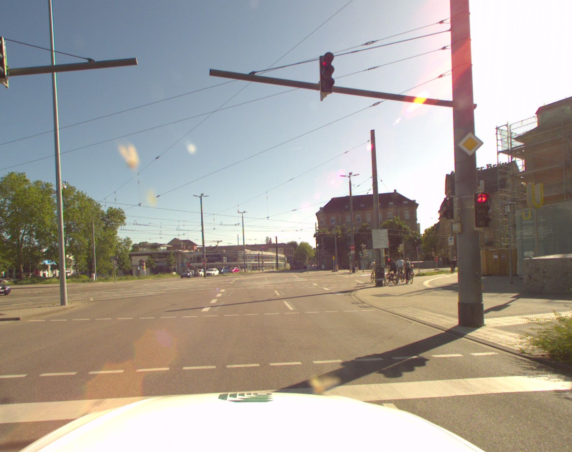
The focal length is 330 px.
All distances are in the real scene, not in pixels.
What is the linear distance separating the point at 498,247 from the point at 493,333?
30.5 m

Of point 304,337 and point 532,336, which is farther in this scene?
point 304,337

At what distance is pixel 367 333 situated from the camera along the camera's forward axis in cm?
751

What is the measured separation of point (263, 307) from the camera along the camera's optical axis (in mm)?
12694

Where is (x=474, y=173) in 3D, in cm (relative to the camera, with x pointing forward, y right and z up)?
(887, 445, 120)

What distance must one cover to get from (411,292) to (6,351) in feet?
52.7

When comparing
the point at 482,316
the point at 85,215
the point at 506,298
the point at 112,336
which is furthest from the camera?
the point at 85,215

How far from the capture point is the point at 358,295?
17.1m

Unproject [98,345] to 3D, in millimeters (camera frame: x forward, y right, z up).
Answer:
(6147, -3902, -2433)

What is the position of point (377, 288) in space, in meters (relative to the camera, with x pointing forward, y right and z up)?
(20.43, 5.39, -3.77)

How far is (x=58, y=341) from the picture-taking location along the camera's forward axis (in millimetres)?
6399

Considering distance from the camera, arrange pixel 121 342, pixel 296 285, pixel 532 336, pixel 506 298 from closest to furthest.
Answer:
pixel 532 336 → pixel 121 342 → pixel 506 298 → pixel 296 285

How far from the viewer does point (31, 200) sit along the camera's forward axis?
49049 millimetres

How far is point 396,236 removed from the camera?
83462mm

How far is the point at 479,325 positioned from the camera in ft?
27.2

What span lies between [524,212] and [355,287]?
1057cm

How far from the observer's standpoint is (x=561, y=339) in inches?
215

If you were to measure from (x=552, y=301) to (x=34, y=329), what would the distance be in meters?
15.4

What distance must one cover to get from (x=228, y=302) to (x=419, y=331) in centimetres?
885

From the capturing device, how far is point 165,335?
717cm

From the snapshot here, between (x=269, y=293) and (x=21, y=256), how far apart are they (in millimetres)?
58062

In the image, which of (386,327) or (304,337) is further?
(386,327)

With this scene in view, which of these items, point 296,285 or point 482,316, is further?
point 296,285
